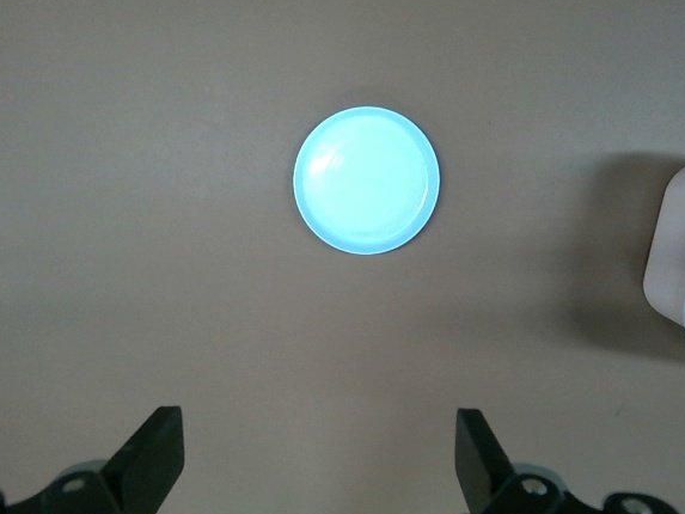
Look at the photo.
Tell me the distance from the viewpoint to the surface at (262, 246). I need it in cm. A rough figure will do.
63 centimetres, roughly.
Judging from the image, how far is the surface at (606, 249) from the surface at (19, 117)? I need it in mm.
I'd say 805 millimetres.
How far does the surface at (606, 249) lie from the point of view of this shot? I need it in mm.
I'd estimate 588 millimetres.
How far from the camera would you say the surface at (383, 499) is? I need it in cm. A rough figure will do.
66 centimetres, roughly.
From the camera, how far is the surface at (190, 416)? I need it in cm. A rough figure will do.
Somewhere near 67 centimetres.
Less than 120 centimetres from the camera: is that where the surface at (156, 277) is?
Yes.
